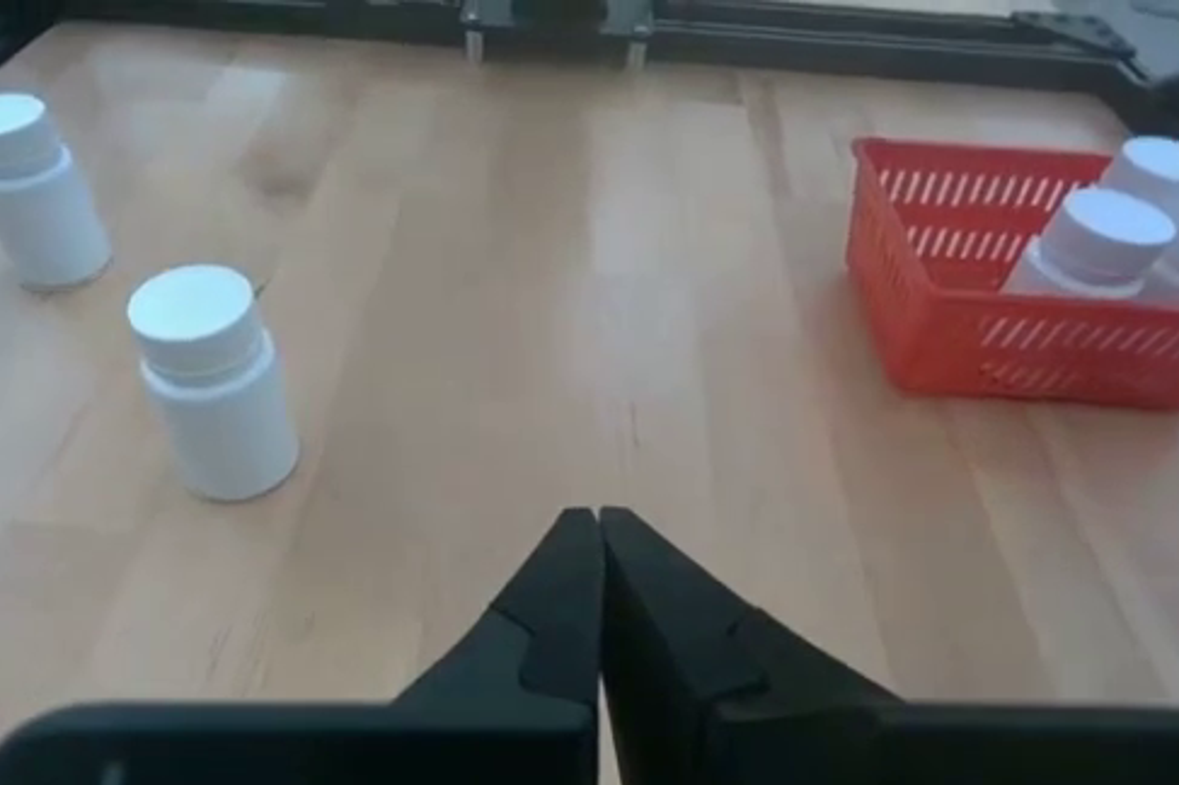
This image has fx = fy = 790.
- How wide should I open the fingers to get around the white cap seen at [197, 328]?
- 33 millimetres
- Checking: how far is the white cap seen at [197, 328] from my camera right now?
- 224 millimetres
